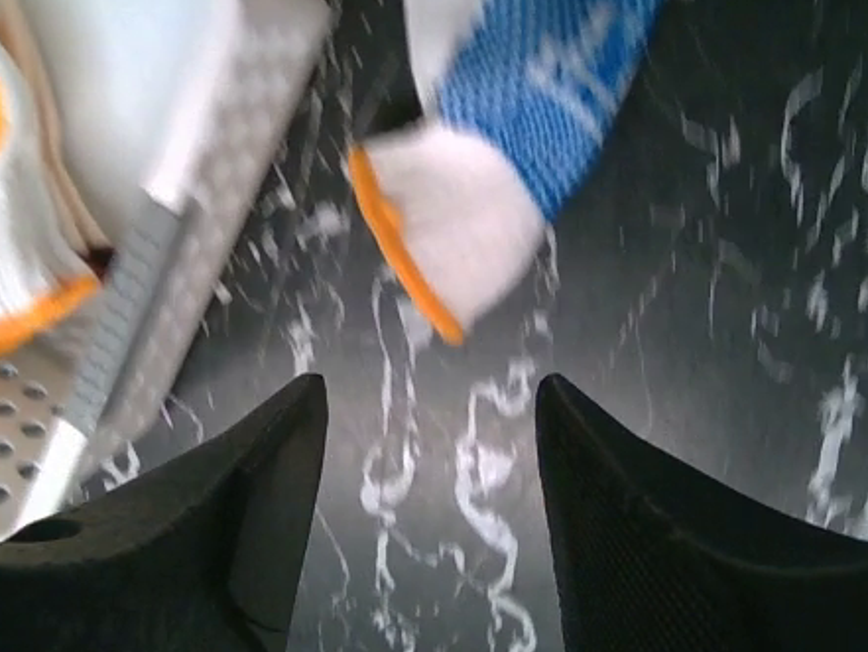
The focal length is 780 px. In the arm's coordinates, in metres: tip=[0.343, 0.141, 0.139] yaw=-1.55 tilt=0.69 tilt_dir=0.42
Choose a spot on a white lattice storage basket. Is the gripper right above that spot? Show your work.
White lattice storage basket: at (178, 40)
Going straight down, the gripper lands at: (546, 268)
Gap right in the image: about -0.134 m
Gap up in the image: about 0.076 m
Image right, in the arm's axes = (cos(yaw), sin(yaw)) = (cos(-1.55), sin(-1.55)) = (0.021, -1.000)
Image up, in the arm's axes = (-sin(yaw), cos(yaw)) = (1.000, 0.021)
Move = gap right * image right + gap up * image up = -0.134 * (0.021, -1.000) + 0.076 * (1.000, 0.021) = (0.073, 0.136) m
Goal = tip + move = (0.343, 0.141) + (0.073, 0.136) = (0.416, 0.277) m
Distance to move = sqrt(0.073^2 + 0.136^2) = 0.154 m
Lined up (within 0.02 m)? 0.154 >= 0.02, so no
